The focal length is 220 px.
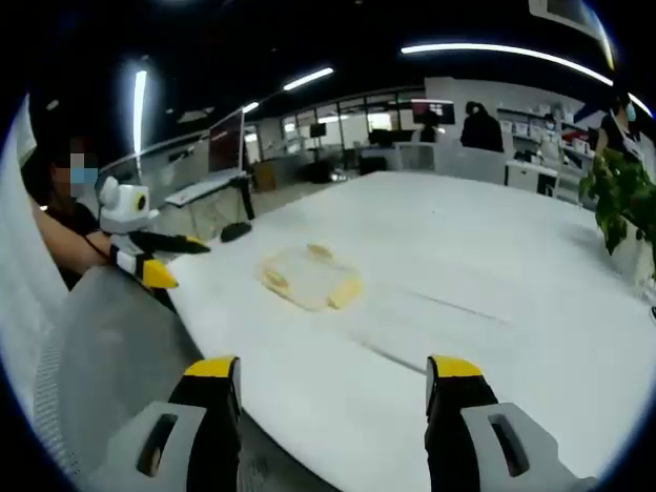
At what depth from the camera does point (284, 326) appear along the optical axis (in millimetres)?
271

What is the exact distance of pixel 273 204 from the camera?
12.704 feet

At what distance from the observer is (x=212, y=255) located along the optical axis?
498 mm

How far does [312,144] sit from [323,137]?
1.086 ft

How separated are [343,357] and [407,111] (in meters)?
5.505

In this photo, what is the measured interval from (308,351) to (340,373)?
0.048 metres

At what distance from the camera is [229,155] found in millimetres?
721

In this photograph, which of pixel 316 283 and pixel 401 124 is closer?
pixel 316 283

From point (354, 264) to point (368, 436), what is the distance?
0.281 metres

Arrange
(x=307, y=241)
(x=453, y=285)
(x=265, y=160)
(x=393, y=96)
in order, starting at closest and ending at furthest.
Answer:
(x=453, y=285) < (x=307, y=241) < (x=393, y=96) < (x=265, y=160)

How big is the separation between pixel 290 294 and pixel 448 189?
745 mm

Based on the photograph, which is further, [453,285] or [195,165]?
[195,165]

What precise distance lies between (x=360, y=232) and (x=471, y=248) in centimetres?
24.5

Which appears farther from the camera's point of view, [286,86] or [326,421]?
[286,86]

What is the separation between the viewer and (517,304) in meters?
0.220

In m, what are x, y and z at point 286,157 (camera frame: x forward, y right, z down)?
(4.958, -0.993, -2.127)

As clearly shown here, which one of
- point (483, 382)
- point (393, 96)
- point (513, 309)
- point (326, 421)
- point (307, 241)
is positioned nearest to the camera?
point (483, 382)

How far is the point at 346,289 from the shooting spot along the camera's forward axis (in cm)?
32.2

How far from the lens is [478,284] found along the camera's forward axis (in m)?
0.278

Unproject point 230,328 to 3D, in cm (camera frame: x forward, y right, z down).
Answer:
(27.4, -13.6, 11.4)

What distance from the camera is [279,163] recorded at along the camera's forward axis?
4928 mm

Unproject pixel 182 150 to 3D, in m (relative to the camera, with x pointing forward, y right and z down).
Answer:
(4.308, -3.626, -2.402)

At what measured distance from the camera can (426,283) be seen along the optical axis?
1.001 feet
